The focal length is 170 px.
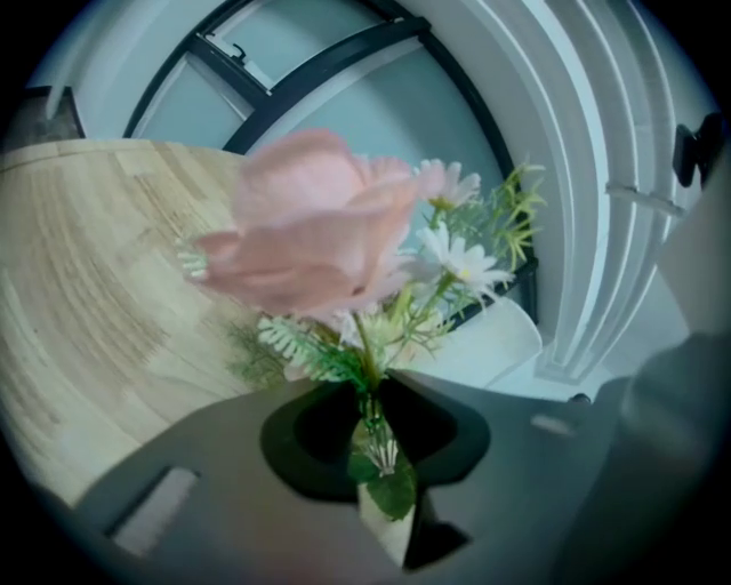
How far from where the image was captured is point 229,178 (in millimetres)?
253

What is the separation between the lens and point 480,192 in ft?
2.72

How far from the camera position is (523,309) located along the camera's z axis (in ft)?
4.55

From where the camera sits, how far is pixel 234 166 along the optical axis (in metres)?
0.29

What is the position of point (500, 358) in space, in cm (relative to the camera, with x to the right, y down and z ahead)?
(14.0, 7.4, 14.7)

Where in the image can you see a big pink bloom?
(308, 234)

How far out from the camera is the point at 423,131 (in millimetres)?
653

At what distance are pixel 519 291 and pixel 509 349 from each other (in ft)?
5.41

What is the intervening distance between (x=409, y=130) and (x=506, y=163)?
599 mm

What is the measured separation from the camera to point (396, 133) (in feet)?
2.14

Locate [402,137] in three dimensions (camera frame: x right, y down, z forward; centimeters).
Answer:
(16.9, -72.7, 66.6)

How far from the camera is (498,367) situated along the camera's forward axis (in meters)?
0.15

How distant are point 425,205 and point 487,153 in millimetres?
505

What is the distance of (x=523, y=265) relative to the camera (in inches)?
41.77
